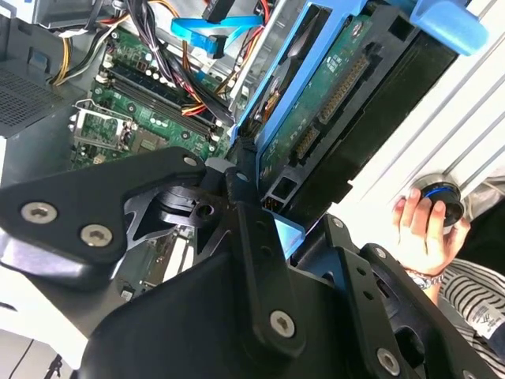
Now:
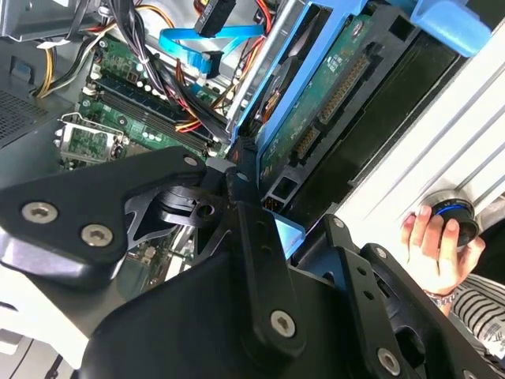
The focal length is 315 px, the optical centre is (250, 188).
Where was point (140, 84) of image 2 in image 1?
[148, 72]
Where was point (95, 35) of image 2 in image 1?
[108, 27]
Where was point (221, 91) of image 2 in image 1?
[223, 79]
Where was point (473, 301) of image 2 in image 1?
[463, 286]
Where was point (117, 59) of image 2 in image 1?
[127, 49]
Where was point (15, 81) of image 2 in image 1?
[32, 70]
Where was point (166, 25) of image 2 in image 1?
[173, 16]
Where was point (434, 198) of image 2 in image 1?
[423, 182]
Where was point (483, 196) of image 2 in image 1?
[469, 180]
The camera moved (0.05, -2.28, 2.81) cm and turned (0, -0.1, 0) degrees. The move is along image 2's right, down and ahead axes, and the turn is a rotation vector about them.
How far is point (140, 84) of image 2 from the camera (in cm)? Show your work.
Match in image 1: (148, 72)
Lens distortion: small
With the camera's turn undone = (148, 72) rotated by (0, 0.1, 0) degrees = (149, 72)
Disparity in y = 72 - 84 = -12 px
Pixels from centre = 72 - 188 = -116 px
Depth = (focal length · move down - pixels from centre · move ahead) / disparity = (315 · (-2.28) - (-116) · 2.81) / (-12) = (-718.2 - (-325.96)) / (-12) = -392.24 / (-12) = 32.7 cm
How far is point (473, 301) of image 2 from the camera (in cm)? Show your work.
Match in image 1: (463, 286)
Lens distortion: small
With the camera's turn undone = (463, 286) rotated by (0, 0.1, 0) degrees = (464, 286)
Disparity in y = 286 - 301 = -15 px
Pixels from centre = 286 - 188 = 98 px
Depth = (focal length · move down - pixels from centre · move ahead) / disparity = (315 · (-2.28) - 98 · 2.81) / (-15) = (-718.2 - 275.38) / (-15) = -993.58 / (-15) = 66.2 cm
